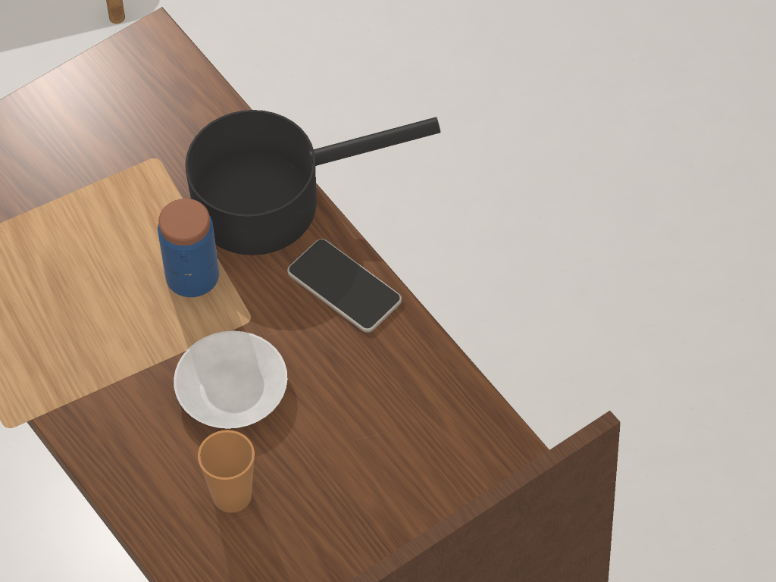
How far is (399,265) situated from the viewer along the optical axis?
4.980 m

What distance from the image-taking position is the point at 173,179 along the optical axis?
4.038 m

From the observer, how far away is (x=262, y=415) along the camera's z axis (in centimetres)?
381.1

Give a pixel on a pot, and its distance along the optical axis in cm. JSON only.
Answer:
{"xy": [269, 175], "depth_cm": 403.2}

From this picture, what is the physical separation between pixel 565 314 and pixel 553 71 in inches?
19.49

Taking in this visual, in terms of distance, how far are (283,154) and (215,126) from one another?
11.3 centimetres

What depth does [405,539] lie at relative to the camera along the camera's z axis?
3735 millimetres

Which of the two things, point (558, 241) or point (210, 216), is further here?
point (558, 241)

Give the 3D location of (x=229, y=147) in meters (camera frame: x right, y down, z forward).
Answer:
(-0.211, -0.192, 4.030)

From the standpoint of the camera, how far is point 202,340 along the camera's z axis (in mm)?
3873

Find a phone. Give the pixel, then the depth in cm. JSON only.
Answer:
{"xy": [344, 285], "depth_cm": 393.0}

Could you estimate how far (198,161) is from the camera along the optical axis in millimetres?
3991

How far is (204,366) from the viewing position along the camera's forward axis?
3.870 meters

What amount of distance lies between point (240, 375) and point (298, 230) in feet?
0.739

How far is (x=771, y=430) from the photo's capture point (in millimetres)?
4792

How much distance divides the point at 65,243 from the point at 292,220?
30.8 centimetres

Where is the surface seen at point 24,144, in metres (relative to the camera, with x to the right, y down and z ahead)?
(-0.492, -0.198, 4.076)

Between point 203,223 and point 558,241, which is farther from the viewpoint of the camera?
point 558,241
